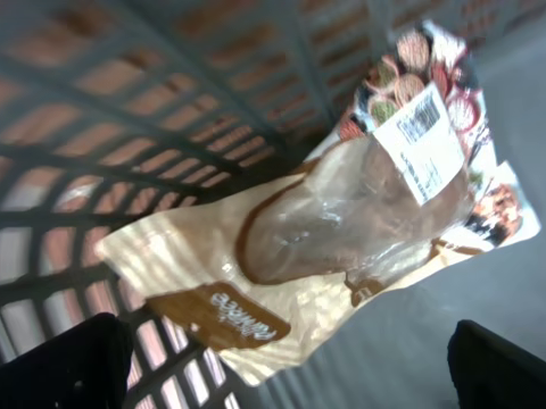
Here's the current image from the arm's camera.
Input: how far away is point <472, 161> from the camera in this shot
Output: Around 7.8 in
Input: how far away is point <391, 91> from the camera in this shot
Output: Around 6.9 in
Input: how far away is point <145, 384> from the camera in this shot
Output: Around 7.9 in
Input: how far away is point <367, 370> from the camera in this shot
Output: Around 10.0 in
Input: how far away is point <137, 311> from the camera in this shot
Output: Around 8.5 in
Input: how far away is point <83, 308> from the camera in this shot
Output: Around 7.4 in
